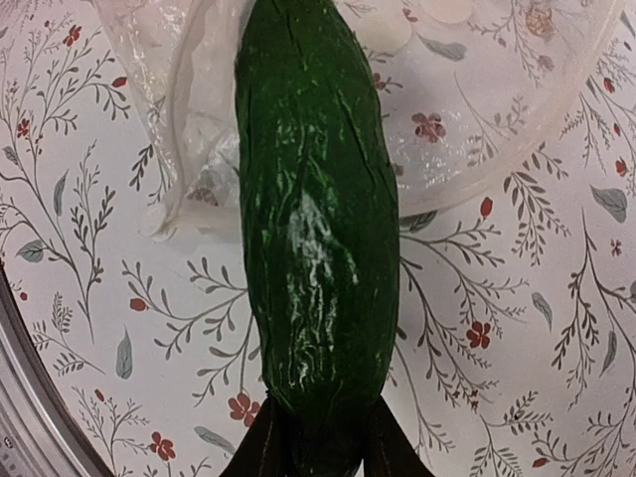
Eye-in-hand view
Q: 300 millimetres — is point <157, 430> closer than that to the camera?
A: Yes.
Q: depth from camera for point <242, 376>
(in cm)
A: About 15.4 centimetres.
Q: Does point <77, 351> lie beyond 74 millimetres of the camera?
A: Yes.
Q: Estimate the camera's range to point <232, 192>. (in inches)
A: About 6.2 inches.
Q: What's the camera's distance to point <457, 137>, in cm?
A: About 15.2 centimetres.
